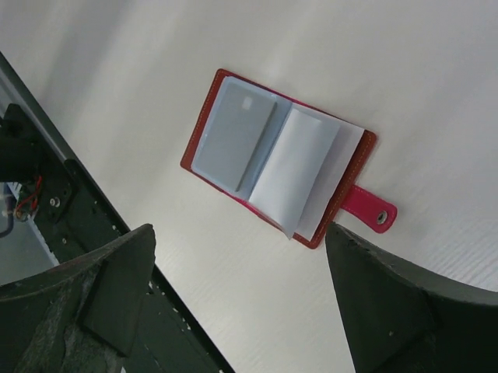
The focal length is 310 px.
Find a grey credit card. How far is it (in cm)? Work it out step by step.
Position in the image: (244, 112)
Opposite edges: (212, 180), (252, 89)
Apparent size = √((252 - 212)² + (180 - 89)²) = 99 px
Real size ≈ 9.1 cm
Depth = focal length × real size / apparent size = 310 × 9.1 / 99 = 28.5 cm
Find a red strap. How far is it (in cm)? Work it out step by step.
Position in the image: (372, 210)
Opposite edges: (363, 220), (376, 196)
Apparent size = √((376 - 363)² + (220 - 196)²) = 27 px
Real size ≈ 1.9 cm
Depth = focal length × real size / apparent size = 310 × 1.9 / 27 = 21.8 cm
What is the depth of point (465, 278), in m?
0.21
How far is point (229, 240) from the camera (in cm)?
29.3
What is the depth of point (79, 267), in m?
0.09
